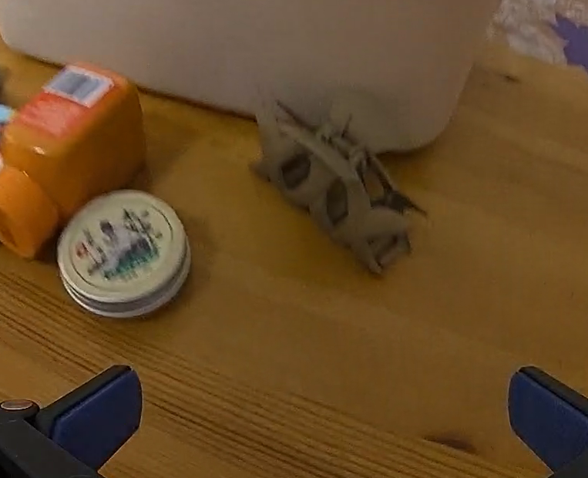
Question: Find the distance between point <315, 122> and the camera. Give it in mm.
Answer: about 266 millimetres

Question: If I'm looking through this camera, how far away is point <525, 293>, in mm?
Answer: about 240 millimetres

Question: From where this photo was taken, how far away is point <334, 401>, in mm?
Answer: about 206 millimetres

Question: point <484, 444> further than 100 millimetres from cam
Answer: yes

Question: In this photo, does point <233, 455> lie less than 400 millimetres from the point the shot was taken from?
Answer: yes

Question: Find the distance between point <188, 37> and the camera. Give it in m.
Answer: about 0.243 metres

